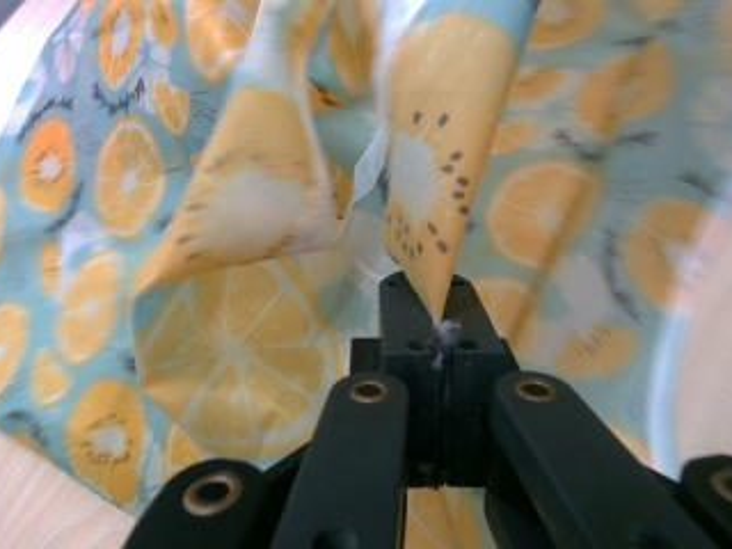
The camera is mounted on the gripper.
The distance from the camera to the spot at (x=554, y=56) comes out to 9 in.
In camera coordinates, the spot at (x=268, y=83) has a depth of 5 in.
The range from the camera to the spot at (x=650, y=42) is 9 in.
The nearer to the camera, of the spot at (x=648, y=24) and the spot at (x=545, y=422), is the spot at (x=545, y=422).
From the camera's viewpoint, the farther of the spot at (x=142, y=97) and the spot at (x=570, y=355) is the spot at (x=142, y=97).
Straight-line distance, the spot at (x=545, y=422) to the spot at (x=648, y=24): 9 in.
The spot at (x=268, y=83) and the spot at (x=650, y=42) sit about 7 in from each other.
